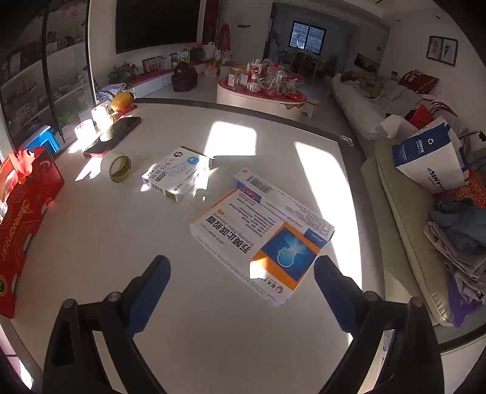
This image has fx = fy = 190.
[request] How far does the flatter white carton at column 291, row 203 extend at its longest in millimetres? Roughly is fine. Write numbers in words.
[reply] one hundred thirty millimetres
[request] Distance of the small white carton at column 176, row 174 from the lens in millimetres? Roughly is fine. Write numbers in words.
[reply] two hundred forty-five millimetres
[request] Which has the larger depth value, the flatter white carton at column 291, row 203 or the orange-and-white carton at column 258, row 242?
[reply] the flatter white carton
